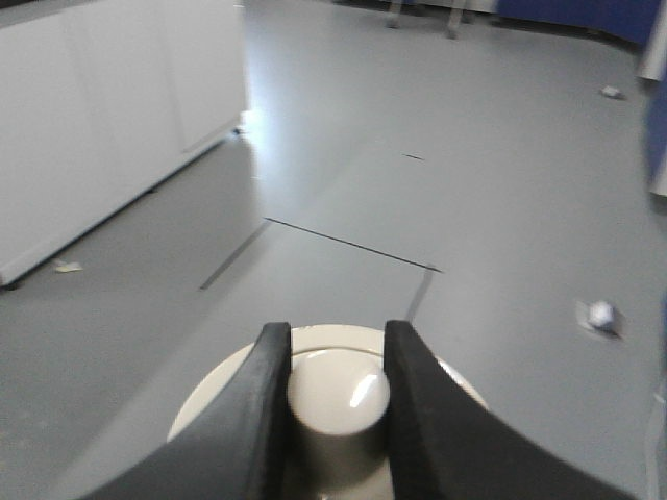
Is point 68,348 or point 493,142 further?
point 493,142

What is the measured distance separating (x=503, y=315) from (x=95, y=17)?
1.485 metres

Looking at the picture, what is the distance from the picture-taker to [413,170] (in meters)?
2.242

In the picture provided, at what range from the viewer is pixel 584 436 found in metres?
1.213

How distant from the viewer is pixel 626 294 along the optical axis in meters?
1.635

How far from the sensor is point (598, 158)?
240.7 cm

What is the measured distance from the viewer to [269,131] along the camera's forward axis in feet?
8.267

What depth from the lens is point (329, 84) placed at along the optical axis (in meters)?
3.097

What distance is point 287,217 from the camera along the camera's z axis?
6.271 ft

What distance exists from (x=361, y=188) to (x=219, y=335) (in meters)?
0.931

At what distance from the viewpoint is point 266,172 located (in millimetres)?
2187

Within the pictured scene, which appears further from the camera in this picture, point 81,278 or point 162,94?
point 162,94

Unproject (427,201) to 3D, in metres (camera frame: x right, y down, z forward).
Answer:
(0.376, -0.123, 2.037)

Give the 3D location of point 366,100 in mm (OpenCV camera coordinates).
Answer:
(189, -742, 2895)

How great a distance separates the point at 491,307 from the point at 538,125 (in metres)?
1.504

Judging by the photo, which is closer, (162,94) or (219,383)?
(219,383)

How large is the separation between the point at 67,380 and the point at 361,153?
4.988 ft

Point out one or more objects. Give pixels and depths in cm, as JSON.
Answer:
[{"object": "knob", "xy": [336, 394], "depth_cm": 10.8}]
